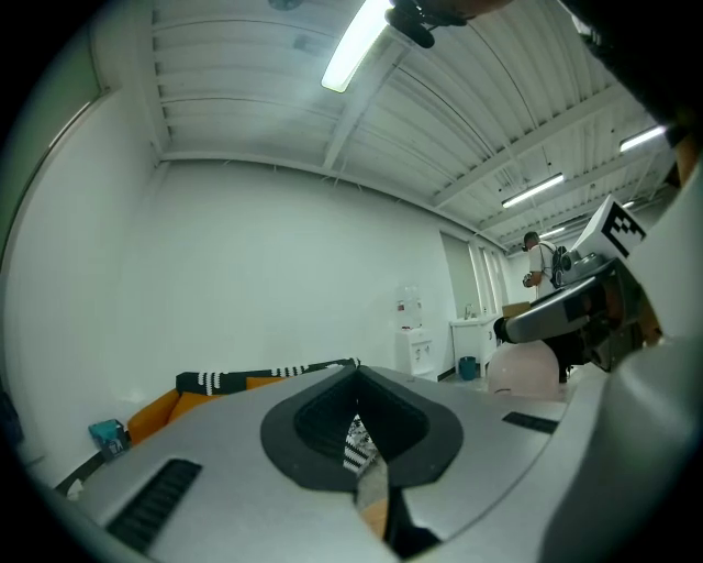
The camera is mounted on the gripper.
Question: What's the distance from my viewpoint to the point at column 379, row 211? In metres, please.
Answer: 2.179 m

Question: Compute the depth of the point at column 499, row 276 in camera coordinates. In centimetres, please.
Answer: 415.1 cm

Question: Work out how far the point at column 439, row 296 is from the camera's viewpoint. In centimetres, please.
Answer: 234.8 cm

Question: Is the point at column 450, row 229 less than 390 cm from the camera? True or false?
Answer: True

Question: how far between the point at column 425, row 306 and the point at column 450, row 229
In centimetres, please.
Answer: 199.8 cm

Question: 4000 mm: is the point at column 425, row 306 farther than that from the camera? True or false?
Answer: False

